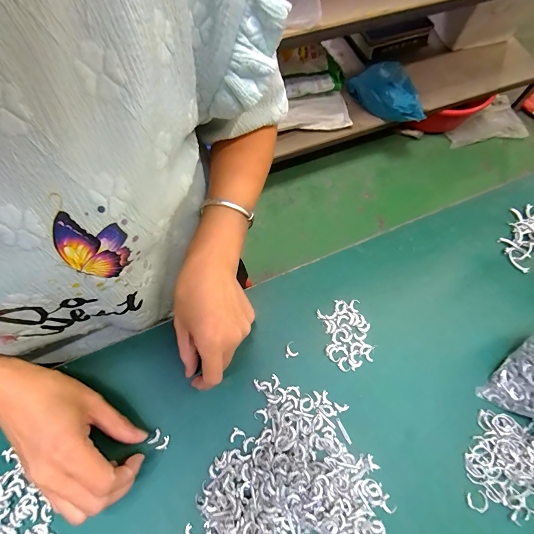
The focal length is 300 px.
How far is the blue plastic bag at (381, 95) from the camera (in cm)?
111.3
